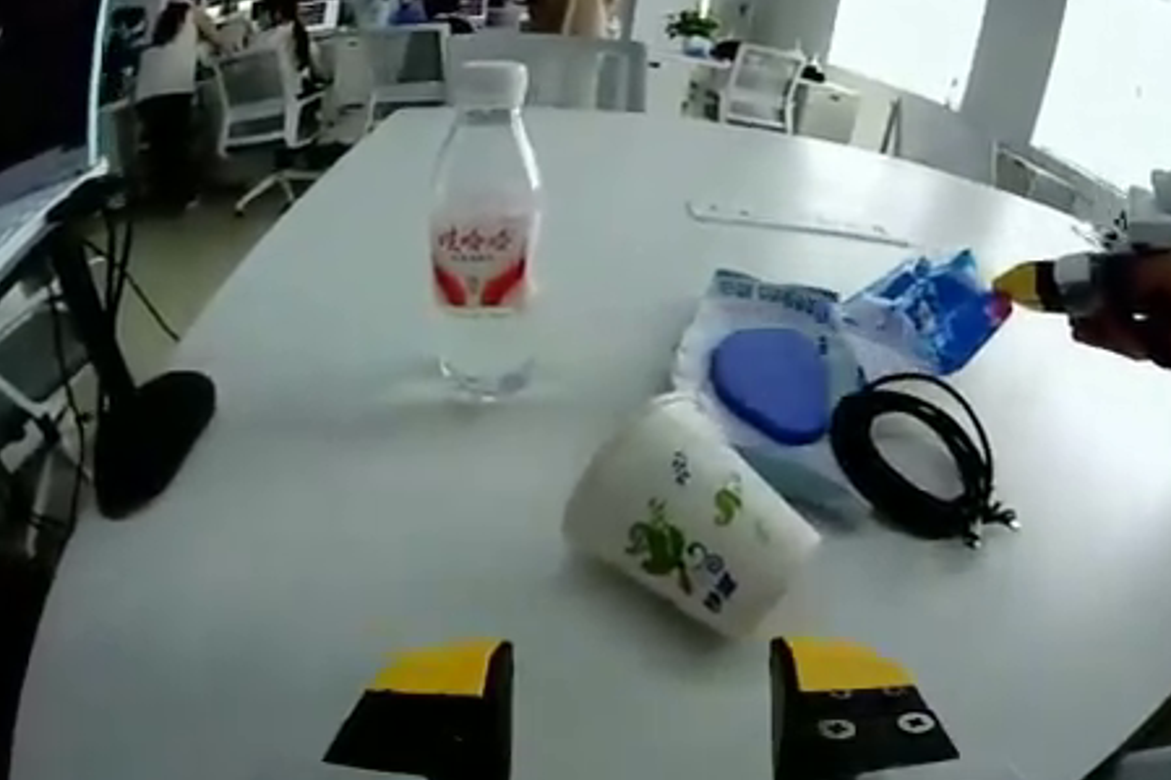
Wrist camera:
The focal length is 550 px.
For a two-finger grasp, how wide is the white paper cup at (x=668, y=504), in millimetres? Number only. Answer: 58
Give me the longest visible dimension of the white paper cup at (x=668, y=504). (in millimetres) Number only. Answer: 81
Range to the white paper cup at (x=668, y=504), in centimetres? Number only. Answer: 19
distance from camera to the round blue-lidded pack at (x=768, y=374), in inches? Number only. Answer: 13
